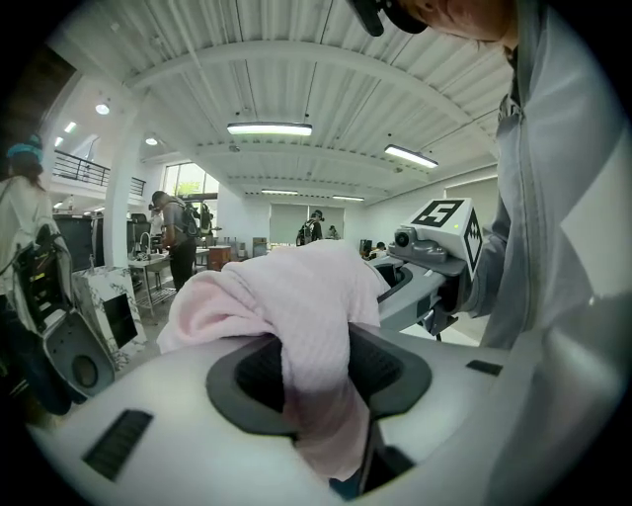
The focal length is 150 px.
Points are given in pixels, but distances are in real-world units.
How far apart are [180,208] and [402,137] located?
344.0 cm

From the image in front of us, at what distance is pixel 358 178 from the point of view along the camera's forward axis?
4079mm

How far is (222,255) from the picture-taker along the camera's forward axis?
3515 mm

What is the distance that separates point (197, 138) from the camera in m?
1.901

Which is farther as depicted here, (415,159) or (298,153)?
(298,153)

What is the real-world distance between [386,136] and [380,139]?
135mm

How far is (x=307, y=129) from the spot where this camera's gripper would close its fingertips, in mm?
2319

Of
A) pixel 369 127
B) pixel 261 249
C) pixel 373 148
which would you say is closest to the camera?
pixel 369 127

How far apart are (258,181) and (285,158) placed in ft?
5.119

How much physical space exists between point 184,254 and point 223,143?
231.5 centimetres

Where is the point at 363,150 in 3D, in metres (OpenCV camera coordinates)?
(0.957, -2.073, 2.606)

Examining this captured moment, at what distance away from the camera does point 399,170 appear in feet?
8.480

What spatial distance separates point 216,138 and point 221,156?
0.708 meters

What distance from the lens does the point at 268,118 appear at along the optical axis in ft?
5.686

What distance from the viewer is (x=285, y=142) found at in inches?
95.91

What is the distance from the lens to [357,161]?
277.9 cm

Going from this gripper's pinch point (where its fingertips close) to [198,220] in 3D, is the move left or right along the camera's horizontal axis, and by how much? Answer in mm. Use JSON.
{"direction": "left", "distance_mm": 1407}

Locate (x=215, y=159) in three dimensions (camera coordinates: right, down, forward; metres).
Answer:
(-2.368, -2.194, 2.774)

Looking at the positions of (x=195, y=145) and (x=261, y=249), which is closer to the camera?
(x=195, y=145)

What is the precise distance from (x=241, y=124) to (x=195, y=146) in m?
1.555

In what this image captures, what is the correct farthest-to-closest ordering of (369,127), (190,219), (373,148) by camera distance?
(373,148), (369,127), (190,219)

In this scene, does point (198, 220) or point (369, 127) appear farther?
point (369, 127)

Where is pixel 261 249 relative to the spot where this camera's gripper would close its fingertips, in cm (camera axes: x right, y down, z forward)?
(-214.4, -18.0, 543.7)

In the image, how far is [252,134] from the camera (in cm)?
211.2

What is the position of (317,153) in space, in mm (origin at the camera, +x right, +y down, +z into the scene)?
(17, -1951, 2616)

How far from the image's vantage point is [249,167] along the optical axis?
3405 mm
